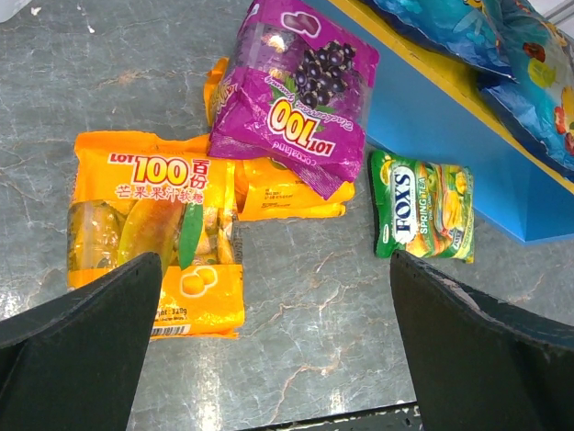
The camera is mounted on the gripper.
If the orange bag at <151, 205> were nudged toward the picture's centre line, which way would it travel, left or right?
right

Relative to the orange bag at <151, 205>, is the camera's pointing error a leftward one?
no

